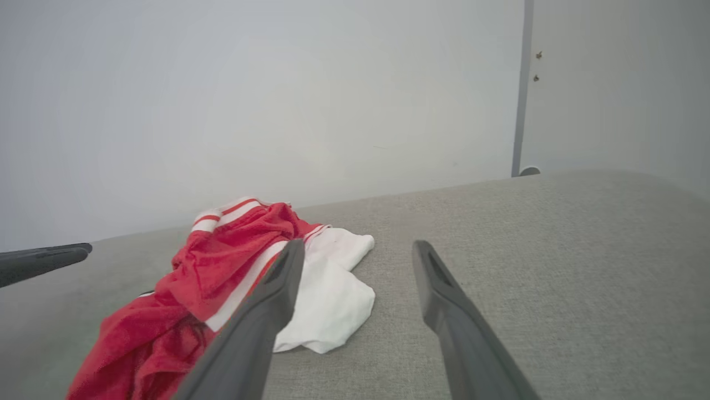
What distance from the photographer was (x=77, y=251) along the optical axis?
22.3cm

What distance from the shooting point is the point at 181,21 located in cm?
45.9

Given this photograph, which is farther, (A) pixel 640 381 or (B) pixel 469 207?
(B) pixel 469 207

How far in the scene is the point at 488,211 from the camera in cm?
31.1

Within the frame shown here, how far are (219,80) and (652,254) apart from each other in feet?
2.114

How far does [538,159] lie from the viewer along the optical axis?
1.940ft

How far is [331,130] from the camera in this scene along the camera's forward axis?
535 millimetres

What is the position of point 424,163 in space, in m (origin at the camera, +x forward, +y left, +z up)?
(0.551, -0.136, 0.116)

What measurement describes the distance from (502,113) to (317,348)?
0.503 m

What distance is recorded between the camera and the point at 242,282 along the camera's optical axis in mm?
201

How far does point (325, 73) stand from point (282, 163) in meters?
0.197

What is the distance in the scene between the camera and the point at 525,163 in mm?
600

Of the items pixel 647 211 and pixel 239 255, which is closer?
pixel 239 255

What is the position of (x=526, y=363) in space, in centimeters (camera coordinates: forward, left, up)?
(16.7, -10.6, -8.8)

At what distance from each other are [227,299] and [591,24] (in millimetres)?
692

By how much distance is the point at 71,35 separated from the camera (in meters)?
0.480

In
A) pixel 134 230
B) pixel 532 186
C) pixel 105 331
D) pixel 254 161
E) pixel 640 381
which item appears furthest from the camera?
pixel 134 230

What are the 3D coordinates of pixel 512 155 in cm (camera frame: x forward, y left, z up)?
(52.5, -30.0, 12.6)

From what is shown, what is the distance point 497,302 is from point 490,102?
0.408 metres

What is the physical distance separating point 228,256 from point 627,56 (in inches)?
28.59

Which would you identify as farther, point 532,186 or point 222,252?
point 532,186

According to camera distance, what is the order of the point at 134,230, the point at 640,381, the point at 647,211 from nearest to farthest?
the point at 640,381 → the point at 647,211 → the point at 134,230

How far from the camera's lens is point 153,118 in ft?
1.822
